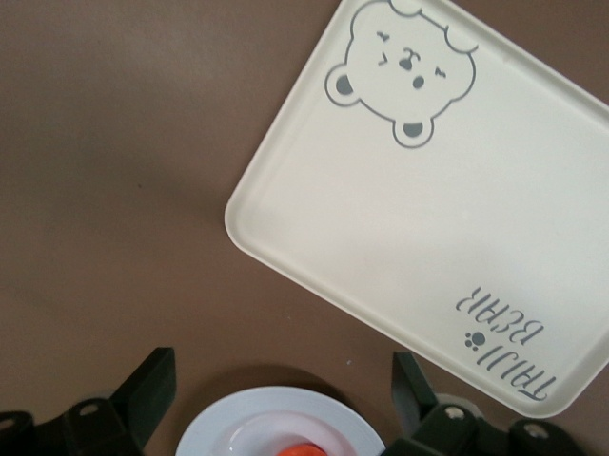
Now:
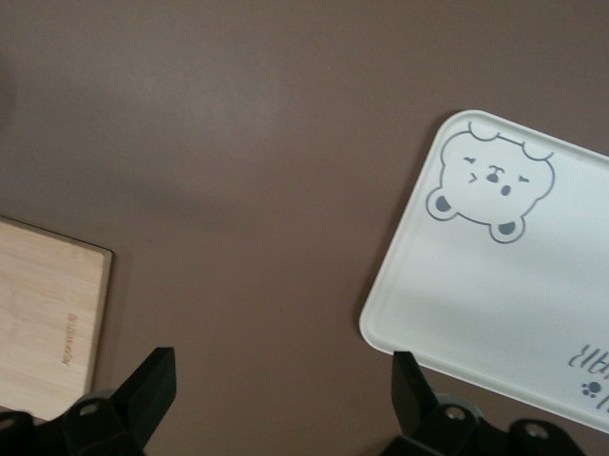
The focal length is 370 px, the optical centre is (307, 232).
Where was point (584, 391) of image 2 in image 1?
[467, 342]
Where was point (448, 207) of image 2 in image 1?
[350, 91]
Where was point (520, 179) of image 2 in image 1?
[436, 71]
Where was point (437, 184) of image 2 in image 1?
[341, 60]
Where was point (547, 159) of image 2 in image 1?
[470, 52]
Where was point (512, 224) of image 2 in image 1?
[419, 126]
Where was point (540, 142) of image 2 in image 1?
[466, 29]
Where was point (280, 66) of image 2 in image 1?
out of view
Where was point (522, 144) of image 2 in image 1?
[445, 29]
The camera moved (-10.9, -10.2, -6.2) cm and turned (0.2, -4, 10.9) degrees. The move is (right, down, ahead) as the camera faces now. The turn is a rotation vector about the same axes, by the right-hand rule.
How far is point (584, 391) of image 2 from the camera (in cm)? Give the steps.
Match in image 1: (467, 342)
Lens distortion: small
Without the rotation = (467, 342) rotated by (-0.2, 4, -10.9) degrees = (518, 311)
Parallax in y = 311 - 391 = -80 px
Pixels from centre = 311 - 232 = 79 px
Depth = (focal length * move down - pixels from centre * move ahead) / parallax = (370 * (-10.2) - 79 * (-6.2)) / (-80) = (-3774 - (-489.8)) / (-80) = -3284.2 / (-80) = 41.1 cm
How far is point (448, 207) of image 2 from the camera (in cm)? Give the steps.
Match in image 1: (350, 91)
Lens distortion: small
Without the rotation = (350, 91) rotated by (-0.2, 4, -10.9) degrees = (349, 83)
Parallax in y = 83 - 207 = -124 px
Pixels from centre = 83 - 232 = -149 px
Depth = (focal length * move down - pixels from centre * move ahead) / parallax = (370 * (-10.2) - (-149) * (-6.2)) / (-124) = (-3774 - 923.8) / (-124) = -4697.8 / (-124) = 37.9 cm
